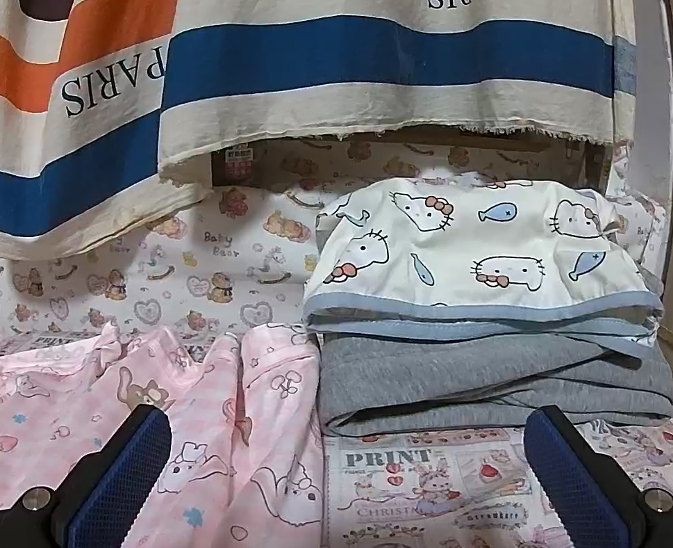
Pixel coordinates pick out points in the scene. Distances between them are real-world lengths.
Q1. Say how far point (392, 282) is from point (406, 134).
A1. About 327 mm, straight-line.

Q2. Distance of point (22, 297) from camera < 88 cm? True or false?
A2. True

